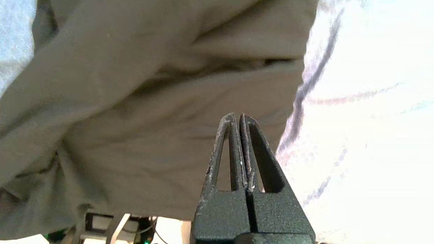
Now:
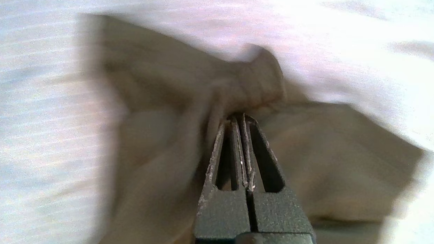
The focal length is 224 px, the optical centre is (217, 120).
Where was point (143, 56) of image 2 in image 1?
out of view
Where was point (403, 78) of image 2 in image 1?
out of view
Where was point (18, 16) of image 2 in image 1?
out of view
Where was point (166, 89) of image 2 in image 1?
out of view
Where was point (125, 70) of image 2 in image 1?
out of view
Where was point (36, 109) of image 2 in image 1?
out of view
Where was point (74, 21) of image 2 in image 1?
out of view
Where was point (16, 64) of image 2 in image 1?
out of view
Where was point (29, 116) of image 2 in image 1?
out of view
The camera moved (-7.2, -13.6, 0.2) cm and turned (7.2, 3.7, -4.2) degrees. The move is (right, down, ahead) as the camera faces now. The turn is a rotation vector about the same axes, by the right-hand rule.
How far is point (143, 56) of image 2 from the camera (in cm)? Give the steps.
In image 1: out of view, so can't triangulate
Estimated depth ≈ 16.0 cm
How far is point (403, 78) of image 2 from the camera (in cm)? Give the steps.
In image 1: out of view, so can't triangulate
Estimated depth ≈ 21.0 cm
